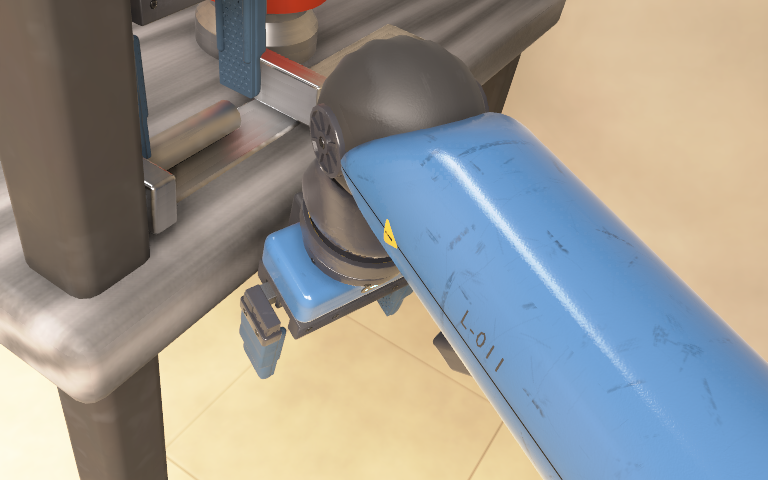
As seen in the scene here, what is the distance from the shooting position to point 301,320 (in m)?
0.38

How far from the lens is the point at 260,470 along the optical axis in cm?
115.7

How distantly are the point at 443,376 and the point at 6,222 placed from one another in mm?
1078

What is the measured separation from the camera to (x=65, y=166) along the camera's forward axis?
295 millimetres

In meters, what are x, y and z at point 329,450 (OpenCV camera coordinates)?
(-0.095, 0.369, 1.206)

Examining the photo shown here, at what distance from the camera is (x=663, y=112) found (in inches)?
43.55

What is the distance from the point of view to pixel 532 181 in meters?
0.23

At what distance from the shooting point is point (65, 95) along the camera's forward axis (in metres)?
0.28

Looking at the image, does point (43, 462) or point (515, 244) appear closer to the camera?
point (515, 244)

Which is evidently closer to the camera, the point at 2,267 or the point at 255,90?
the point at 2,267

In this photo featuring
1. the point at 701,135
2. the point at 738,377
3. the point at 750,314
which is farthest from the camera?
the point at 750,314

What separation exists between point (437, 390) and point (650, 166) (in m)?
0.57

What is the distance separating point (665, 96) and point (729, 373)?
1.01 m

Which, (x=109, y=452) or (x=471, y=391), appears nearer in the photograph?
(x=109, y=452)

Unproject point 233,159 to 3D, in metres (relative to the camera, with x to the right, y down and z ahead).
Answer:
(-0.099, -0.053, 0.451)

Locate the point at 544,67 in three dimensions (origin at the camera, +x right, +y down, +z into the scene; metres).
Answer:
(0.274, -0.294, 1.174)

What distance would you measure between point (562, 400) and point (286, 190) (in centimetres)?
28.4

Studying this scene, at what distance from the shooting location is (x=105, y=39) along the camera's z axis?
0.28 metres

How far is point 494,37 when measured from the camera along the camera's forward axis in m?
0.67

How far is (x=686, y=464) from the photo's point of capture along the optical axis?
16.9 centimetres

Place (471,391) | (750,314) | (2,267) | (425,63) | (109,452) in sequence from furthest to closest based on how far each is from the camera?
(471,391) > (750,314) > (109,452) > (2,267) > (425,63)

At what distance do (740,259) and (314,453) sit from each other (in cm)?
79.9

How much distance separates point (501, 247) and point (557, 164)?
4.5cm
